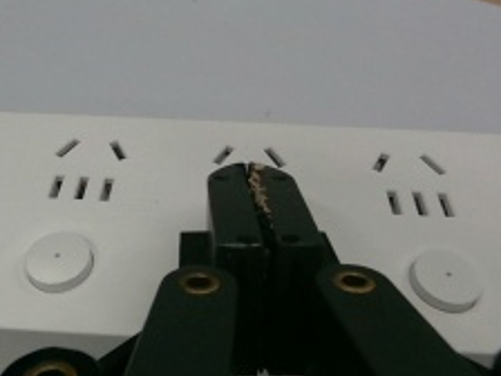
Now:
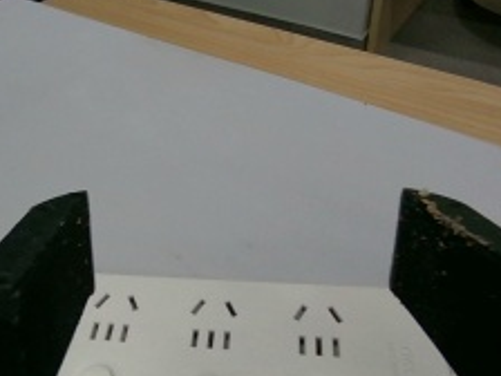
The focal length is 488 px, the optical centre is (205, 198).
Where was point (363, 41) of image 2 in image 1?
hidden
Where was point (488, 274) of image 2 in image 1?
on the gripper
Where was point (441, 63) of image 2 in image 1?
hidden
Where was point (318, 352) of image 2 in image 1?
[421, 211]
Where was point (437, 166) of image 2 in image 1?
[486, 41]
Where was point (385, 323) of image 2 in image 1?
out of view
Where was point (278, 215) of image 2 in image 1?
[299, 85]
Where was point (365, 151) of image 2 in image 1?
[395, 24]
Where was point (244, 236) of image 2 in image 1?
[257, 106]
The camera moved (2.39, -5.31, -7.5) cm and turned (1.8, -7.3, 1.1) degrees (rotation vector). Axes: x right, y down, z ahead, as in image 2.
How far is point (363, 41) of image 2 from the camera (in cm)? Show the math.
Match in image 1: hidden, so can't triangulate
Depth ≈ 139.6 cm
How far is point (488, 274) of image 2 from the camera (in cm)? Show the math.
Match in image 1: it moves with the camera, so can't triangulate
Depth ≈ 7.5 cm
